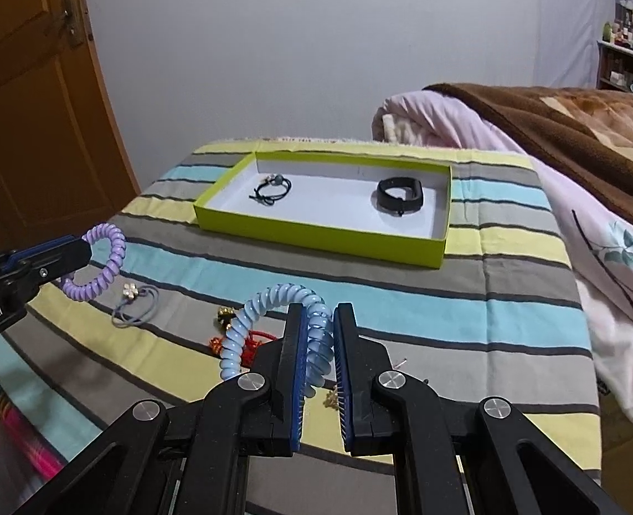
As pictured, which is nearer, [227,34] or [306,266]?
[306,266]

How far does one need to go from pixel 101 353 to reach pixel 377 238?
11.17 inches

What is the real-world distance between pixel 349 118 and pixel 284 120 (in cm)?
29.3

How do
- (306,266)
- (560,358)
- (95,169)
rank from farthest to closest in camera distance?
(95,169)
(306,266)
(560,358)

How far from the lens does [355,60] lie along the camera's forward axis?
1.264 meters

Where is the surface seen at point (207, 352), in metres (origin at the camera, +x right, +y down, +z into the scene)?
(-0.090, 0.080, 0.266)

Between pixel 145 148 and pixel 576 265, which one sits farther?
pixel 145 148

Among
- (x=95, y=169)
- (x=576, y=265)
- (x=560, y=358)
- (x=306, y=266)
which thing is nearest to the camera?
(x=560, y=358)

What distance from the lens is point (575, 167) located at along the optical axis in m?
0.503

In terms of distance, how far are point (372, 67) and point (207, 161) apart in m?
1.074

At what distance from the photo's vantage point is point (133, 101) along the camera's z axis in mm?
1170

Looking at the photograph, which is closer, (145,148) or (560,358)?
(560,358)

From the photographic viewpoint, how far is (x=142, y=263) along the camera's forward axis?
14.24 inches

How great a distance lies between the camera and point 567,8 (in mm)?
1159

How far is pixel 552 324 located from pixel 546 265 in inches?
2.90

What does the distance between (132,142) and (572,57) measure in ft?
8.208

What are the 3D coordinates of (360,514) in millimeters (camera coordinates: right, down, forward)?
(26, 154, 160)

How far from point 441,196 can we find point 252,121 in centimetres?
116.8

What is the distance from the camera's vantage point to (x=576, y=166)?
505mm

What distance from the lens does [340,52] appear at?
1231 mm

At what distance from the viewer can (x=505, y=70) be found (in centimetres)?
138.9

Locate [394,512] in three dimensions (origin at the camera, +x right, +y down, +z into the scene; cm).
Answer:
(4.6, 15.4, 15.8)

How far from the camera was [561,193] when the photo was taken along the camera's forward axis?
429mm
